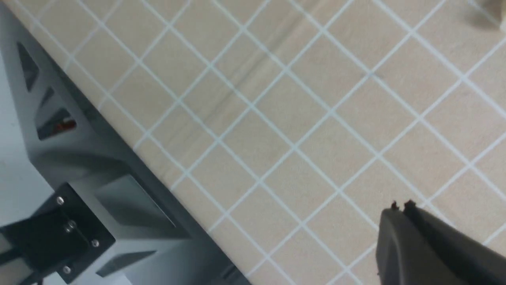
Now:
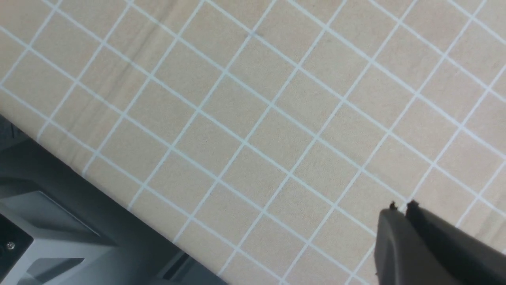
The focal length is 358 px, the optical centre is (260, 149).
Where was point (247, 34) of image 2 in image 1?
[364, 74]
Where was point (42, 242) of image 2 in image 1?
[121, 242]
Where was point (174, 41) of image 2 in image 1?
[282, 73]
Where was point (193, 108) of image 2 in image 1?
[290, 145]
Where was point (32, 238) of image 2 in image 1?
[115, 240]
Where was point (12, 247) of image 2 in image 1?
[96, 244]
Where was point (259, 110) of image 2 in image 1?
[362, 160]
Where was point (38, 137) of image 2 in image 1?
[135, 147]
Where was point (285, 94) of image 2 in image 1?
[396, 148]
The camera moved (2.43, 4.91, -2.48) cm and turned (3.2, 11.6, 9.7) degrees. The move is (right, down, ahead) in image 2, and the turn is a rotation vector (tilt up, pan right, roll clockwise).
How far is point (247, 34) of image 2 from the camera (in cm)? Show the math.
Same point in image 1: (364, 74)
Lens distortion: small
Corrected for the turn = (364, 74) rotated by (-3.2, -11.6, -9.7) degrees = (277, 87)
Shift in y = 87 − 34 = 53 px
Pixels from centre = 87 − 149 = -62 px
Depth = (focal length × move down − pixels from centre × move ahead) ÷ shift = (358 × 4.91 − (-62) × (-2.48)) ÷ 53 = (1757.78 − 153.76) ÷ 53 = 1604.02 ÷ 53 = 30.3 cm
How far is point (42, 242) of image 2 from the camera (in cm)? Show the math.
Same point in image 1: (121, 242)
Lens distortion: small
Corrected for the turn = (121, 242) rotated by (-3.2, -11.6, -9.7) degrees = (48, 306)
Shift in y = 306 − 242 = 64 px
Pixels from centre = 306 − 149 = 157 px
Depth = (focal length × move down − pixels from centre × move ahead) ÷ shift = (358 × 4.91 − 157 × (-2.48)) ÷ 64 = (1757.78 − (-389.36)) ÷ 64 = 2147.14 ÷ 64 = 33.5 cm
